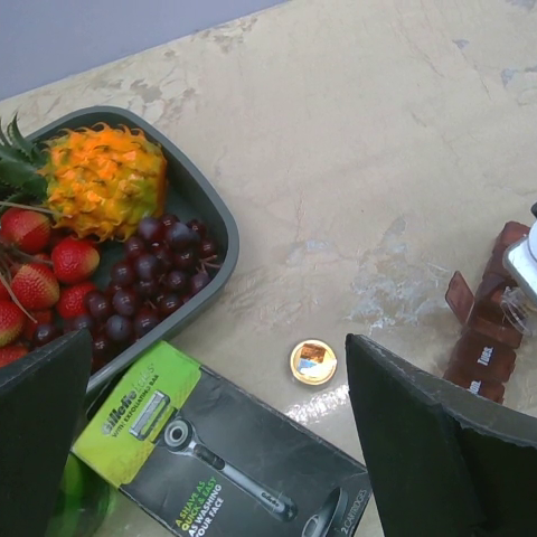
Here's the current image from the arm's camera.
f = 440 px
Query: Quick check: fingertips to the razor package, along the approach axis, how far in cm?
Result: about 1.8 cm
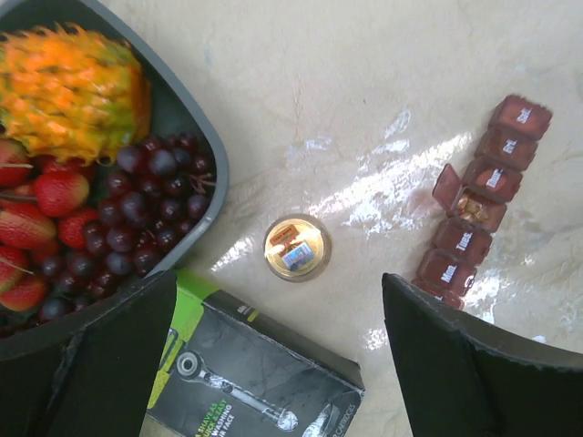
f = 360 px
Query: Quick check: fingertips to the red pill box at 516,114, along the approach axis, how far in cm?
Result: about 17.4 cm
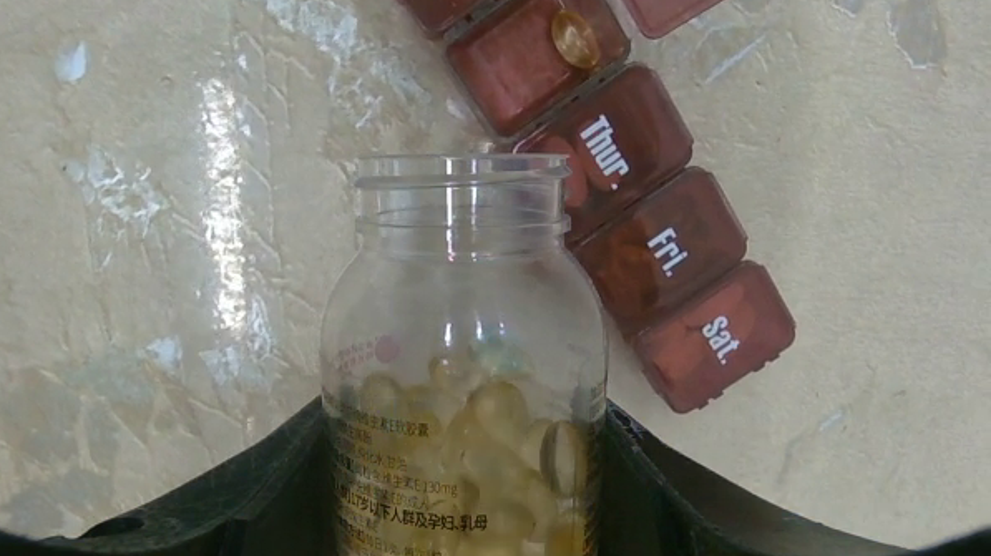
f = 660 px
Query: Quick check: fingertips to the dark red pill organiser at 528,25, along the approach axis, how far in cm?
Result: about 6.5 cm
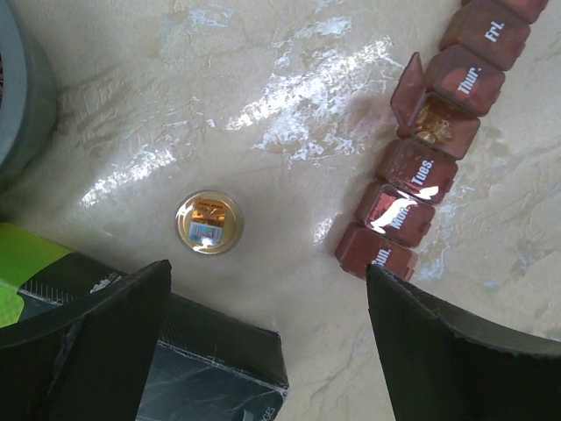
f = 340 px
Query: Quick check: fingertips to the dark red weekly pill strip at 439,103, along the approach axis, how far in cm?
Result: about 9.5 cm
